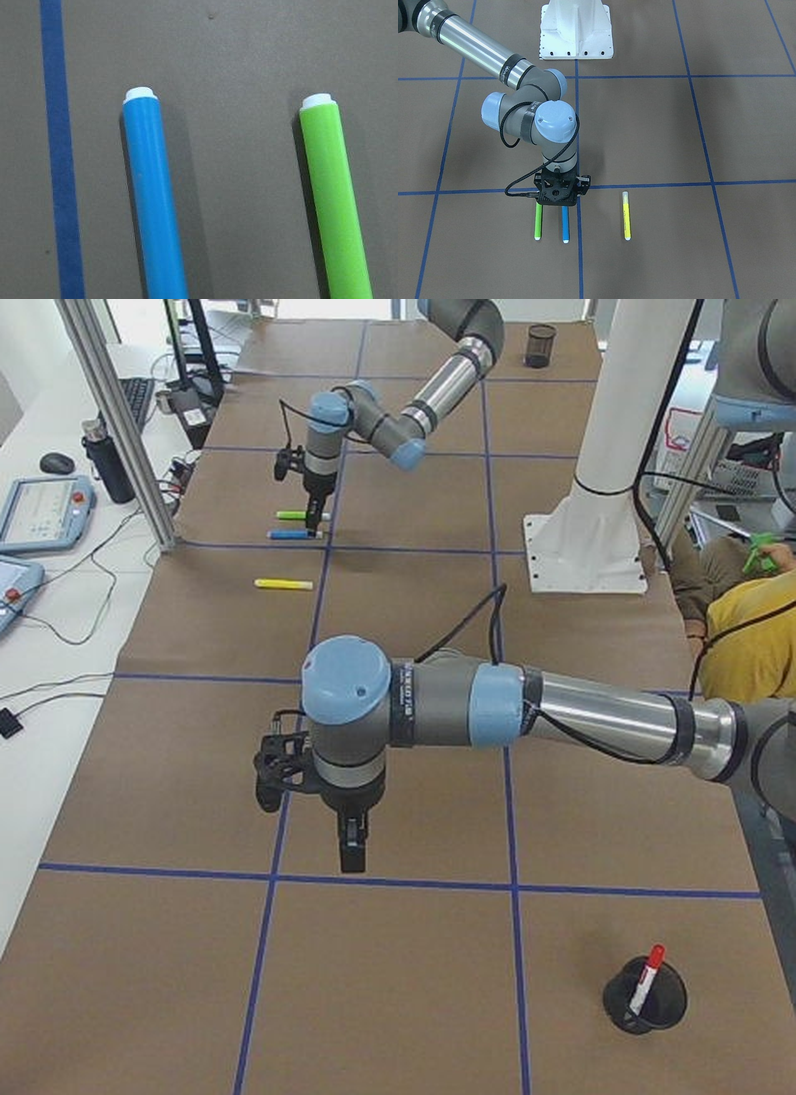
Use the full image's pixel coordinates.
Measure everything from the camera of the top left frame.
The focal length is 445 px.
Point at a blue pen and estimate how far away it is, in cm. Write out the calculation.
Pixel: (157, 230)
Opposite edges: (138, 239), (179, 233)
Span in the image = √((179 − 138)² + (239 − 233)²) = 41 px
Actual span ≈ 1.6 cm
Distance from the camera = focal length × actual span / span in the image = 445 × 1.6 / 41 = 17.4 cm
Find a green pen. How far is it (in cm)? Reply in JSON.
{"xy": [340, 230], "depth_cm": 17.3}
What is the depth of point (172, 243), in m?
0.173
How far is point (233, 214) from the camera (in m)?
0.188
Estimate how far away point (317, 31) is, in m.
0.204
